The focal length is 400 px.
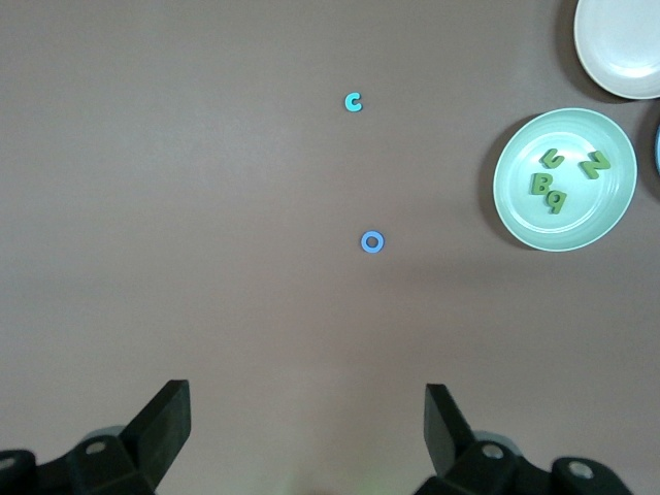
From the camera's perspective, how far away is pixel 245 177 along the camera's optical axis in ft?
1.942

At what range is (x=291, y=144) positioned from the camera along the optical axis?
0.580 m

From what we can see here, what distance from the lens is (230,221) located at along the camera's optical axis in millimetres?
606

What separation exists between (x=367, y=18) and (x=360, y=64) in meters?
0.061

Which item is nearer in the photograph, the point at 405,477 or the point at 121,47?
the point at 121,47

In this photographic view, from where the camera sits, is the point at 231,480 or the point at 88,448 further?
the point at 231,480

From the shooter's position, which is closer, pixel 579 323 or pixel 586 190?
pixel 586 190

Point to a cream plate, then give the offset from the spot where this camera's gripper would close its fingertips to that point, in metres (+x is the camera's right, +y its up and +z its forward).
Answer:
(619, 62), offset (0.401, 0.321, 0.377)

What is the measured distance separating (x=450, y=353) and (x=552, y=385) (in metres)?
0.179

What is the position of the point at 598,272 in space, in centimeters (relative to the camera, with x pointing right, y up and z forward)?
(40.7, -3.2, 60.7)

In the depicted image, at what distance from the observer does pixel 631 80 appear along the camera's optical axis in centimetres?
54.4

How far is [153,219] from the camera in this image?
60.8 cm

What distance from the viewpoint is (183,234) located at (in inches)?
24.08

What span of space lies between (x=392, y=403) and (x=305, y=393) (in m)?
0.145

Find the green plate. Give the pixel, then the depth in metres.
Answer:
(516, 197), 0.579 metres

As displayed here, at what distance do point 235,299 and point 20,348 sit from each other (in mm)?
376

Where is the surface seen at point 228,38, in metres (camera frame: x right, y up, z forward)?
(-0.146, 0.298, 0.553)

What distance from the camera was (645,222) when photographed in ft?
1.935

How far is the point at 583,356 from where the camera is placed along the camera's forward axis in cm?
63.5
